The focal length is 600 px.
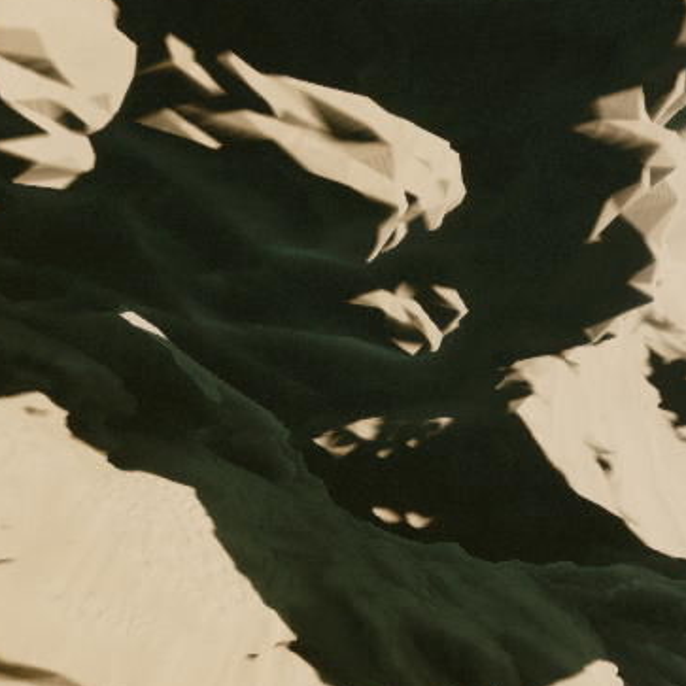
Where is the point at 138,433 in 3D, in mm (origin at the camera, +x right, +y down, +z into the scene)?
(-6218, 2592, 19088)

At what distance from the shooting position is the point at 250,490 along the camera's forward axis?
20.0 meters

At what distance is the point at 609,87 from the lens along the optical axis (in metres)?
14.0

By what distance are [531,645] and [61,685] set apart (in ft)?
43.4

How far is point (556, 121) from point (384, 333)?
22.5 feet

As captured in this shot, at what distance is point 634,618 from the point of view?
2862 centimetres

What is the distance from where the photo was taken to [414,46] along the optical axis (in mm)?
13948

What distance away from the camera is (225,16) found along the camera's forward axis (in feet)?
41.1

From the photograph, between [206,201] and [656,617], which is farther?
[656,617]

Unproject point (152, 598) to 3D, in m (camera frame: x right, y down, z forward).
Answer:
(-3.79, 4.90, 12.99)

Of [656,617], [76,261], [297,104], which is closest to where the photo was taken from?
[297,104]

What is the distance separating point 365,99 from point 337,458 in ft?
31.5

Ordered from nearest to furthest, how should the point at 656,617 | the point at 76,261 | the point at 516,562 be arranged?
the point at 76,261 → the point at 516,562 → the point at 656,617

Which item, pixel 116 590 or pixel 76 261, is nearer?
pixel 116 590

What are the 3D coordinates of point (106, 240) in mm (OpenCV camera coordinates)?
(-5856, -2601, 14728)

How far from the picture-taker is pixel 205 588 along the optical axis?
14128 mm

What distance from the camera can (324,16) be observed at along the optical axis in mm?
12544

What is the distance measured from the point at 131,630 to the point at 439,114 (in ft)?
42.5

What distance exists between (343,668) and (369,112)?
1232cm

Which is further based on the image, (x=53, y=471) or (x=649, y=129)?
(x=649, y=129)

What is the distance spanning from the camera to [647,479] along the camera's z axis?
1574 cm

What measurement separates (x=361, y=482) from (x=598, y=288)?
28.2ft

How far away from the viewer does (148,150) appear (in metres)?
13.2
